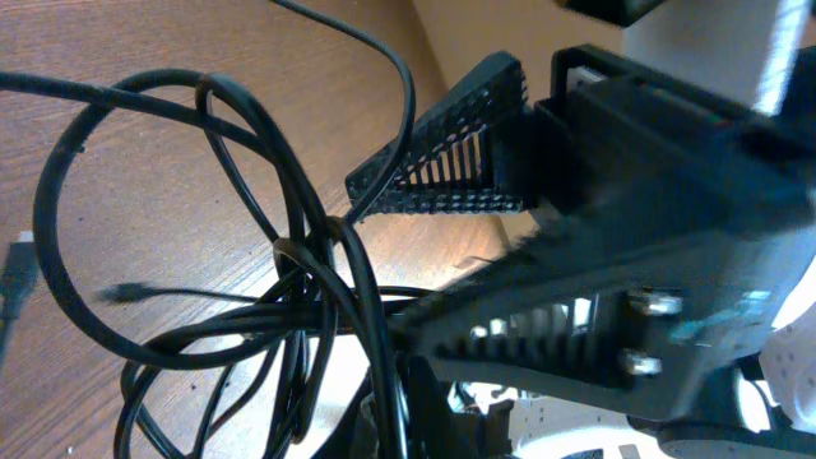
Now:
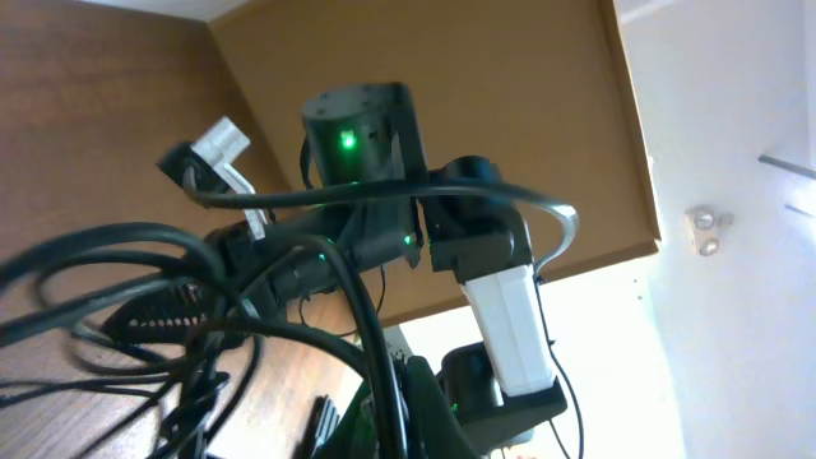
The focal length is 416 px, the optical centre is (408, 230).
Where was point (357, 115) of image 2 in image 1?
moved
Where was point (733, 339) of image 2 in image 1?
out of view
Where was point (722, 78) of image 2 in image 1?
out of view
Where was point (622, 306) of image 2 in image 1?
out of view
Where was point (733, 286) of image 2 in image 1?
out of view
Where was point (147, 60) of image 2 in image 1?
out of view
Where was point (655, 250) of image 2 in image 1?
out of view
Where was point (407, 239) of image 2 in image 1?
moved
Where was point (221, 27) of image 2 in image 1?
out of view
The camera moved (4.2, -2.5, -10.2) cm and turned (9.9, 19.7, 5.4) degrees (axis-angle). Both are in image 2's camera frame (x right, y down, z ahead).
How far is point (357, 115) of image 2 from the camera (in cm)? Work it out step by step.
Same point in image 1: it moved, so can't triangulate
Depth ≈ 23.6 cm
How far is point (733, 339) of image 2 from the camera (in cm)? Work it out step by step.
Same point in image 1: out of view, so can't triangulate
Depth ≈ 267.9 cm
